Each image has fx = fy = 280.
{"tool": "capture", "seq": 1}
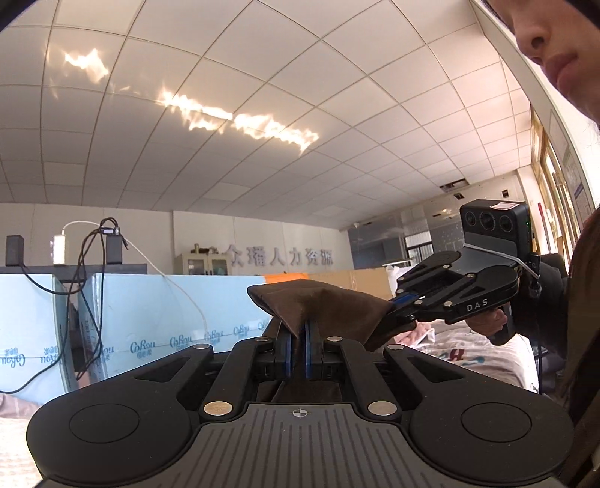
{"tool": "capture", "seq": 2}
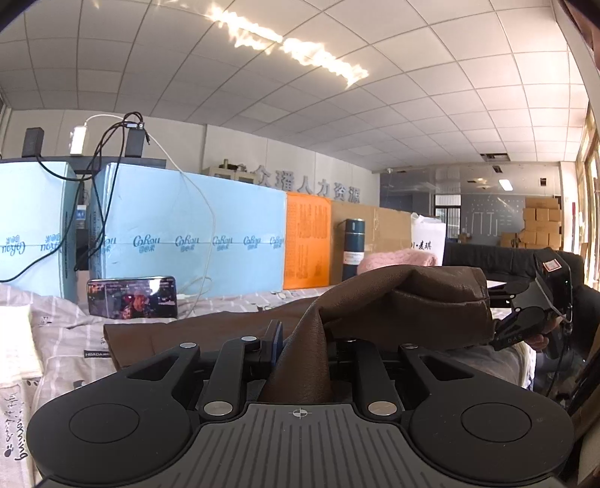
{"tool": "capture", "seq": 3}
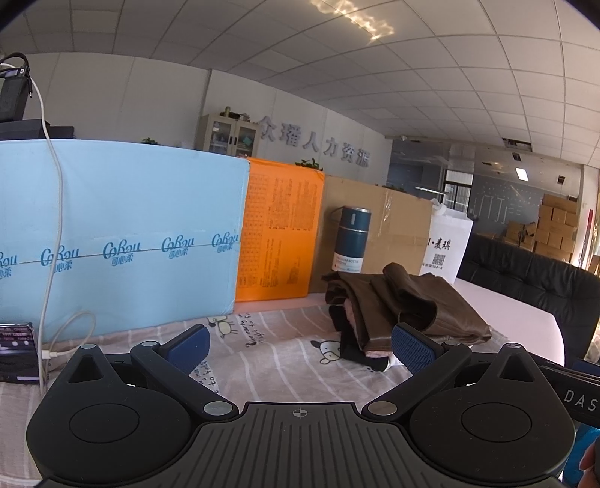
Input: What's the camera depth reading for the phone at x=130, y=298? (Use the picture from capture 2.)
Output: around 0.40 meters
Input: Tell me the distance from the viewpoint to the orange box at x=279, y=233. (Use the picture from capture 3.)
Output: around 0.56 meters
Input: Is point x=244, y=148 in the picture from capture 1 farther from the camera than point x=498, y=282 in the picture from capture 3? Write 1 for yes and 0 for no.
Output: 1
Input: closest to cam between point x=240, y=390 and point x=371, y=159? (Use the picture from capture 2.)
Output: point x=240, y=390
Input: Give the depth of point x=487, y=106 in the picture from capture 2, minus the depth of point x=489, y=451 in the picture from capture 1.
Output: 2.45 meters
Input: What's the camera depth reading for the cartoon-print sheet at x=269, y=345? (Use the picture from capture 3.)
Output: around 0.36 meters
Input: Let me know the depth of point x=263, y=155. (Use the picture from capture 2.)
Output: around 4.61 meters
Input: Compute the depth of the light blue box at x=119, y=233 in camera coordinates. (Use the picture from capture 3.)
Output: around 0.30 meters
